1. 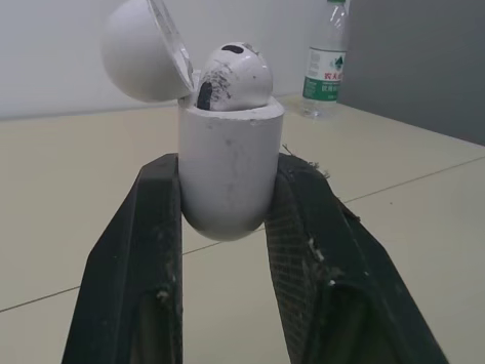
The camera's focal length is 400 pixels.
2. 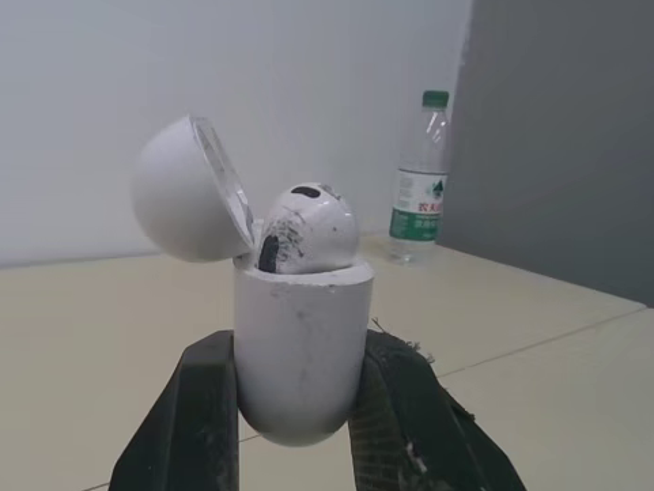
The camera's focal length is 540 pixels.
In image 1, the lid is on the left.
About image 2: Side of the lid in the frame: left.
